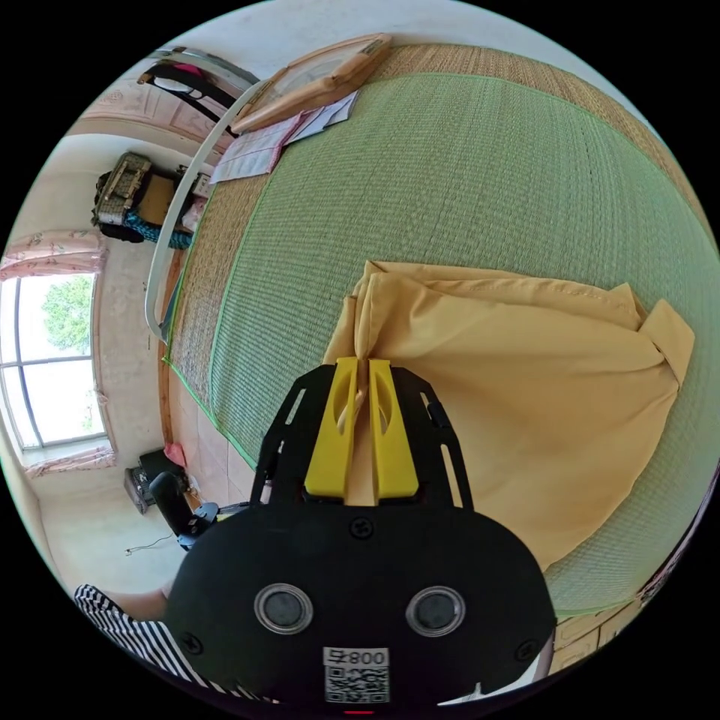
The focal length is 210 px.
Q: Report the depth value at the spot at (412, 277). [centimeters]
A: 16.6 centimeters, roughly.
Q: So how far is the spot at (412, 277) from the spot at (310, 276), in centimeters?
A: ~11.5 centimeters
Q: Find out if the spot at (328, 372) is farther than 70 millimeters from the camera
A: Yes.
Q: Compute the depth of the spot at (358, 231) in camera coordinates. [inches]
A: Approximately 7.6 inches.
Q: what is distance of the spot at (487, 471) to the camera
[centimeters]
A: About 14.4 centimeters.
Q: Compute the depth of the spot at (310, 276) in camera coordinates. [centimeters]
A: The depth is 21.8 centimeters.
